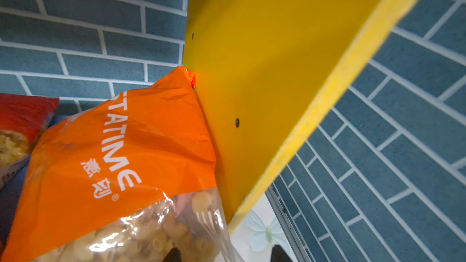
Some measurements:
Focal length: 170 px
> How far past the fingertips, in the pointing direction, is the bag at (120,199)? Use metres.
Around 0.022 m forward.
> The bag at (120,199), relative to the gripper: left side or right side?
left
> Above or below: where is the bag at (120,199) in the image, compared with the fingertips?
In the image, the bag at (120,199) is above the fingertips.
